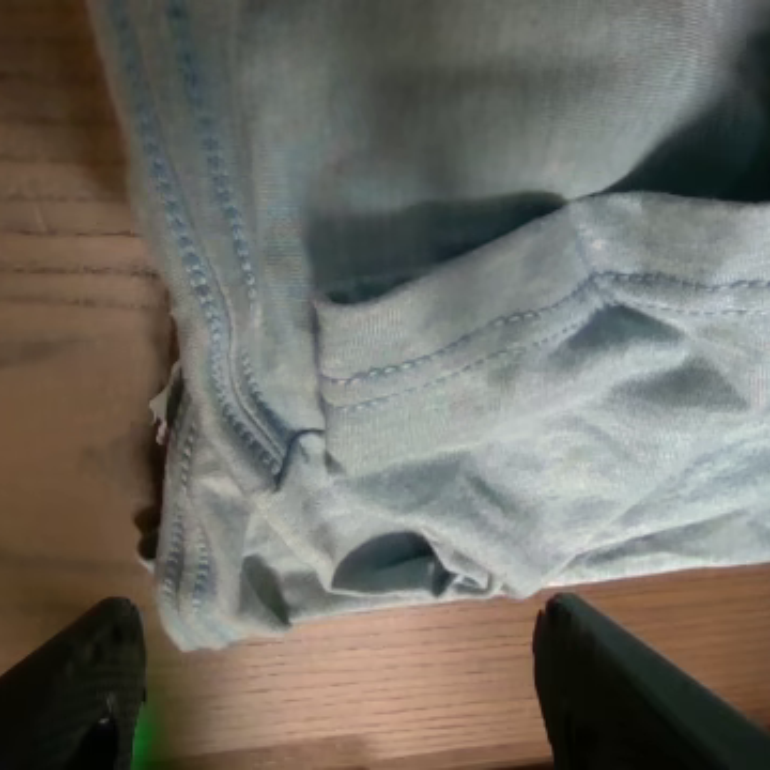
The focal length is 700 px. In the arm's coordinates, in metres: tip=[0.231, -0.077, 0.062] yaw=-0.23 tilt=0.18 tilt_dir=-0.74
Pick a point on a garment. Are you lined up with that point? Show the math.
Garment: at (584, 244)
Spot straight below the gripper: (293, 398)
Offset right in the image ≈ 0.057 m
Offset up in the image ≈ 0.032 m
Image right, in the arm's axes = (cos(yaw), sin(yaw)) = (cos(-0.23), sin(-0.23)) = (0.974, -0.228)
Image up, in the arm's axes = (-sin(yaw), cos(yaw)) = (0.228, 0.974)
Move = offset right × image right + offset up × image up = 0.057 × (0.974, -0.228) + 0.032 × (0.228, 0.974) = (0.063, 0.018) m
New position = tip + move = (0.231, -0.077) + (0.063, 0.018) = (0.294, -0.059) m
Distance to move = √(0.063² + 0.018²) = 0.066 m
Lined up (within 0.02 m)? 0.066 ≥ 0.02, so no
